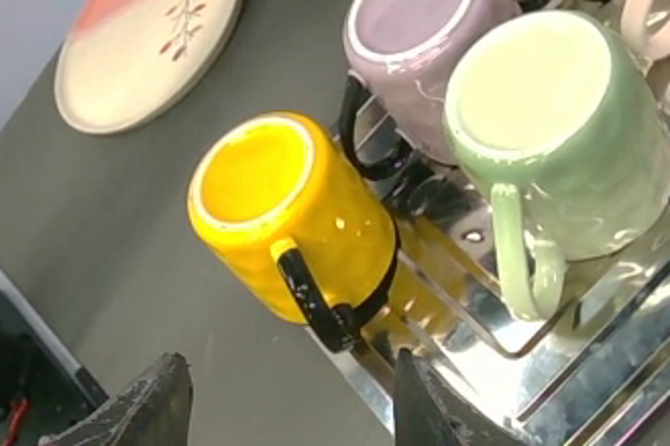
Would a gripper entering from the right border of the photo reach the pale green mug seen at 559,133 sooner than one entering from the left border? yes
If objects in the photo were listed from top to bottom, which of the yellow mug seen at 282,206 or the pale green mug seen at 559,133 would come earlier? the pale green mug
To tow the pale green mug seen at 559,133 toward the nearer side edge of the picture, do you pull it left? no
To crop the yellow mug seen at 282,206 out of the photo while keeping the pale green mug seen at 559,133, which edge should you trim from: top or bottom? bottom
